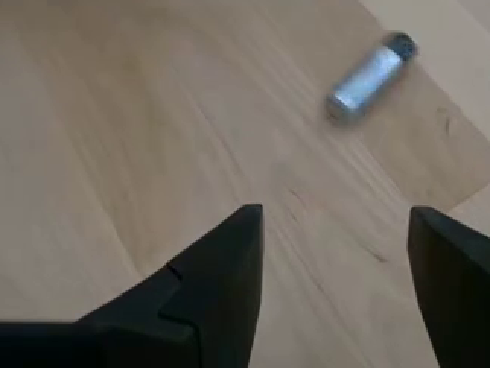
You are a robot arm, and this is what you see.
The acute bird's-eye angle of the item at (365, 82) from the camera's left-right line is 49 degrees.
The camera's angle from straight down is 26 degrees.
